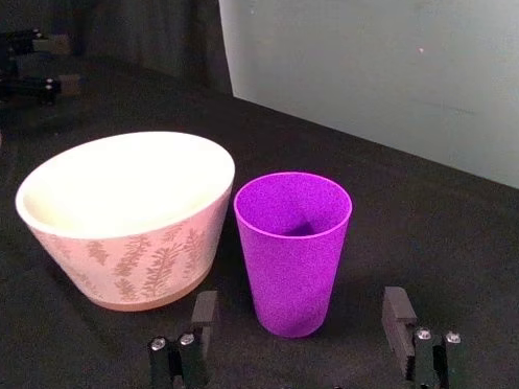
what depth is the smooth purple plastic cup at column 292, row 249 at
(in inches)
8.1 inches
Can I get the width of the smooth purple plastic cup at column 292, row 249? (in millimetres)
56 millimetres
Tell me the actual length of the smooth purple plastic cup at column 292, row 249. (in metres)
0.100 metres
